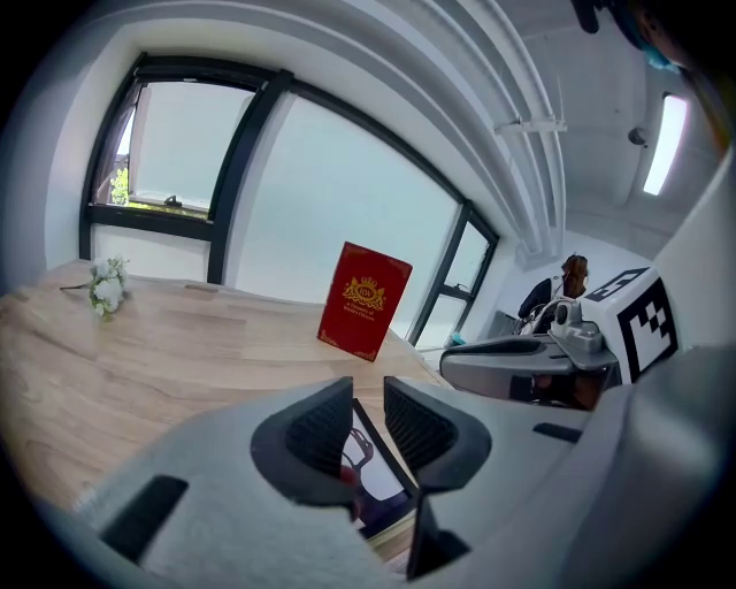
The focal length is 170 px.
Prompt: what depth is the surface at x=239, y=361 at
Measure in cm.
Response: about 27.8 cm

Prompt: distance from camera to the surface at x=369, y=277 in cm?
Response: about 40.0 cm

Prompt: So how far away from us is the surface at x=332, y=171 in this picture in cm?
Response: about 86.3 cm

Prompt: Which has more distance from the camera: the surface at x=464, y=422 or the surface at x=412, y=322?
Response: the surface at x=412, y=322

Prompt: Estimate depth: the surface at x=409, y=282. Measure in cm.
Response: about 147.4 cm

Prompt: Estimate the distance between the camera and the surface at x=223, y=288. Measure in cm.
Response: about 50.6 cm

